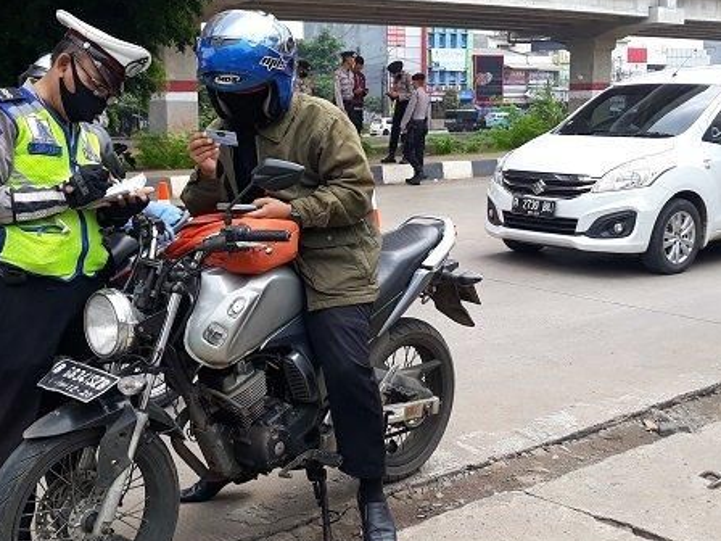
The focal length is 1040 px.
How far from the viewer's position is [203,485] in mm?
3952

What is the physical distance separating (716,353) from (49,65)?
448cm

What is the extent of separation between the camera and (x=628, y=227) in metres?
8.24

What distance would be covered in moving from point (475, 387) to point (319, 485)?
2.15m

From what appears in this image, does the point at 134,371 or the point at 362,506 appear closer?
the point at 134,371

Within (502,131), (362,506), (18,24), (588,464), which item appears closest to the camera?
(362,506)

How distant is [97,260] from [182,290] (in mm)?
349

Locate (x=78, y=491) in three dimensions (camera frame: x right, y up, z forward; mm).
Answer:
(-818, -641, 2976)

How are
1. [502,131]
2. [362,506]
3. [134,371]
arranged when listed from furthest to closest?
[502,131] → [362,506] → [134,371]

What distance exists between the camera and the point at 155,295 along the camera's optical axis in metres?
3.01

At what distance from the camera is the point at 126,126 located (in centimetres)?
2805

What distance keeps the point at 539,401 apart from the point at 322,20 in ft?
128

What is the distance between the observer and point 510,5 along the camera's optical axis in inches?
1545

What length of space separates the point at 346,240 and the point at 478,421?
1909 mm

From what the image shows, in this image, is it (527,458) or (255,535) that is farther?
(527,458)

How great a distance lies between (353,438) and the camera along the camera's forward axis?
3.47 m

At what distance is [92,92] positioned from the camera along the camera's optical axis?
123 inches

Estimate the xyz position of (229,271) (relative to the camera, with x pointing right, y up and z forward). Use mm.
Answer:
(-403, -2, 3182)

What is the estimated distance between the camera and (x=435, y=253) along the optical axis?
4.02m

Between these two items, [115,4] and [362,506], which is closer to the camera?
[362,506]

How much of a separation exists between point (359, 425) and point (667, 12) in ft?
142

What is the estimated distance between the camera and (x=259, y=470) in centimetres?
333

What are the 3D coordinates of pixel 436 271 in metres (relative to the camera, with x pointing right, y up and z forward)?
(0.30, 0.00, 4.06)
